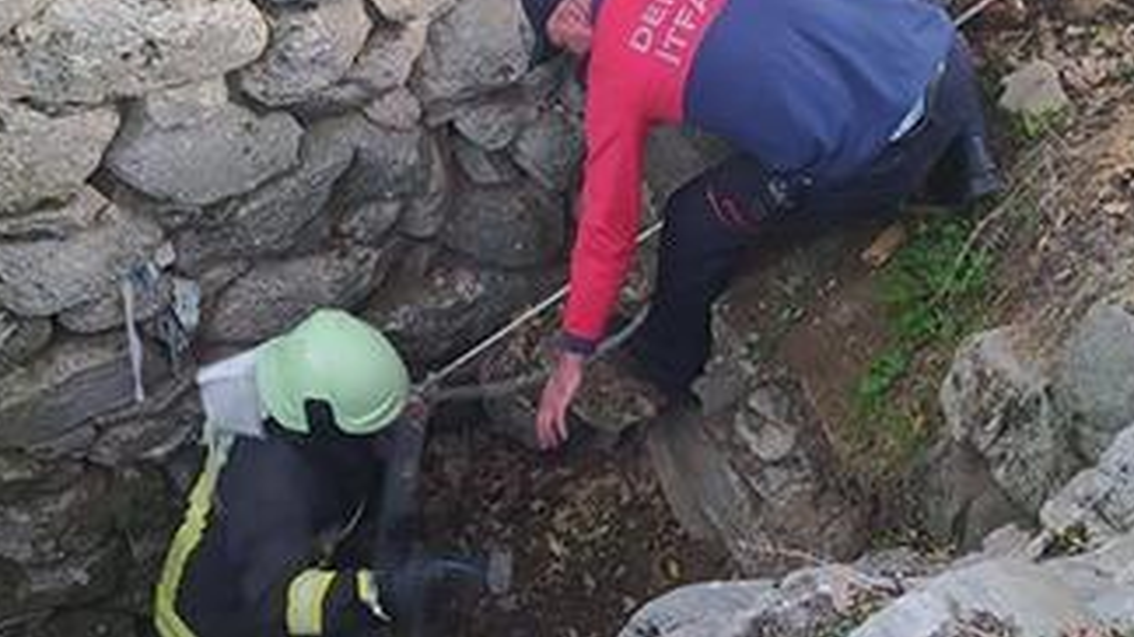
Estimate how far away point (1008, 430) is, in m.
4.402
